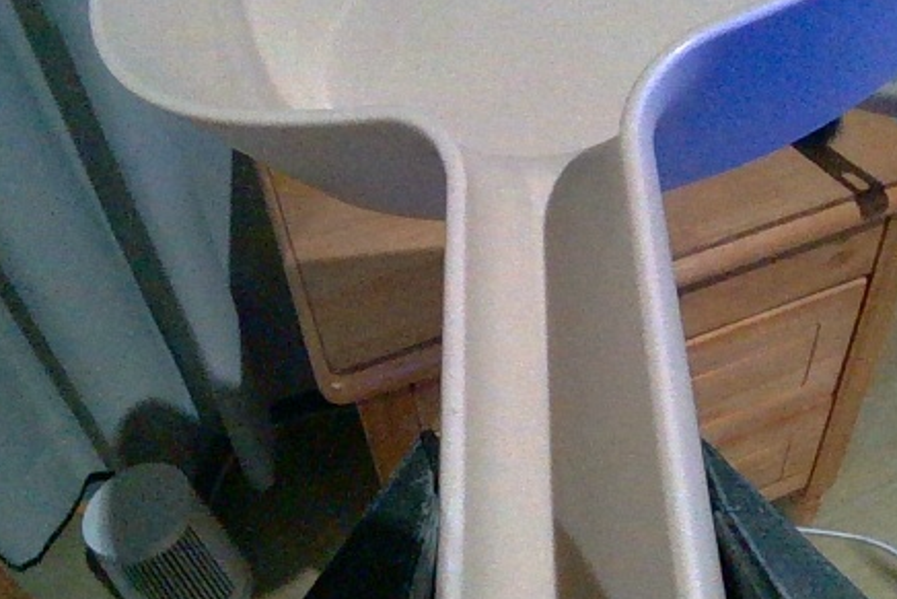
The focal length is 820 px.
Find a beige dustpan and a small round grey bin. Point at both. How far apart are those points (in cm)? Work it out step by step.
Beige dustpan: at (509, 9), depth ≈ 21.8 cm
Small round grey bin: at (159, 534), depth ≈ 81.9 cm
Gap across the image ≈ 46.3 cm
Depth gap = 81.9 - 21.8 = 60.1 cm
Straight-line distance = √(gap across the image² + depth gap²) = √(46.3² + 60.1²) = 75.9 cm
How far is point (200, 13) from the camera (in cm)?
21.9
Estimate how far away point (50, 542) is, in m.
0.99
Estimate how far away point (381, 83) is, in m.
0.22
